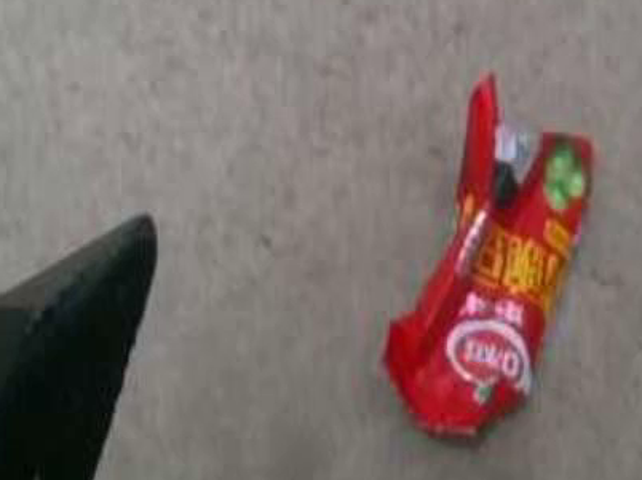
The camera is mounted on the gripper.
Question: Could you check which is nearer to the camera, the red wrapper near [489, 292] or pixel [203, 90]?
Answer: red wrapper near [489, 292]

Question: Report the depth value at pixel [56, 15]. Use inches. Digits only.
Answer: 9.1

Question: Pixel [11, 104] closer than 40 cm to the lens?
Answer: yes

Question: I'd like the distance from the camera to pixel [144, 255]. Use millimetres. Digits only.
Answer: 120

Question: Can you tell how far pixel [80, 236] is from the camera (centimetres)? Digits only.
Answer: 20.7

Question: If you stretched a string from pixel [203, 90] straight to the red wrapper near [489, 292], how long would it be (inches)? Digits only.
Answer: 3.6

